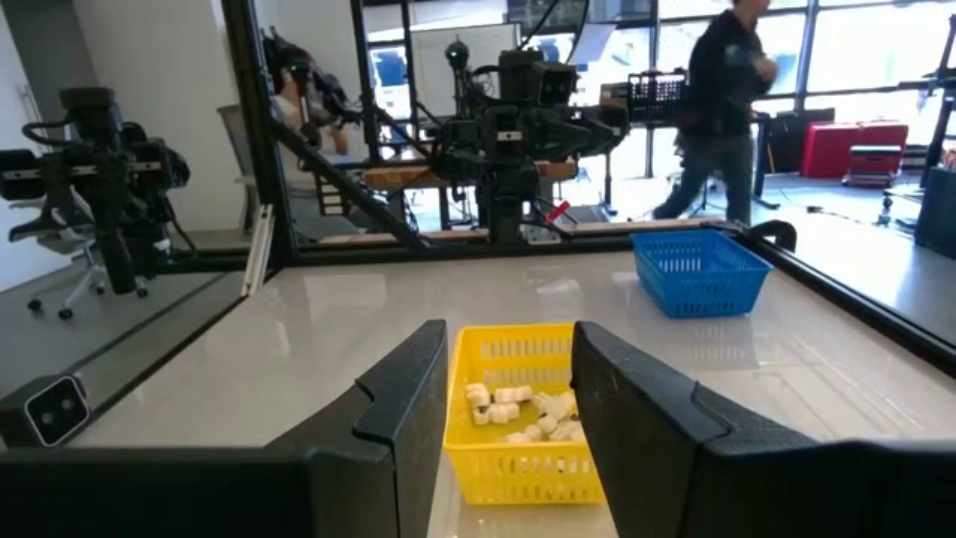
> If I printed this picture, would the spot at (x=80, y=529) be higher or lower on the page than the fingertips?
Lower
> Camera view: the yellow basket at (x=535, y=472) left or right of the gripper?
Right
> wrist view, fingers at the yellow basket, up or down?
Down
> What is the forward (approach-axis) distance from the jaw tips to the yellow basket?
140 mm
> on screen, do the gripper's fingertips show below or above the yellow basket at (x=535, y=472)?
Above
